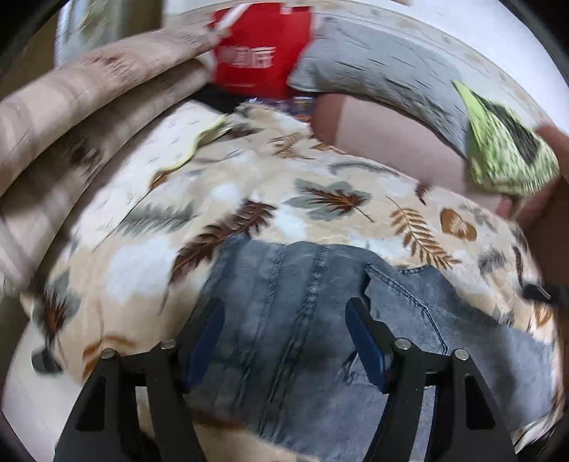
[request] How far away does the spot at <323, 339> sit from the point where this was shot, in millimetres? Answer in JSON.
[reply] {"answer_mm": 161}
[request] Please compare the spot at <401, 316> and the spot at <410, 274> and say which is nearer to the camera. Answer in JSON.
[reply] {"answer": "spot at <401, 316>"}
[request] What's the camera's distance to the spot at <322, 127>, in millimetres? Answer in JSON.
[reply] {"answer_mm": 576}
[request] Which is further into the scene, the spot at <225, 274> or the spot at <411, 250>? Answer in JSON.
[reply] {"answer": "spot at <411, 250>"}
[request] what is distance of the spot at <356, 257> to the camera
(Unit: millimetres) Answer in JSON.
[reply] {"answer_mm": 215}
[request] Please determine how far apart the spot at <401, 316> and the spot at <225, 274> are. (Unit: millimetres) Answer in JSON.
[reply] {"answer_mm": 178}
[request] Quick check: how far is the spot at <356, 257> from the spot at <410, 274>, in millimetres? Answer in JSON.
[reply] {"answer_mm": 103}
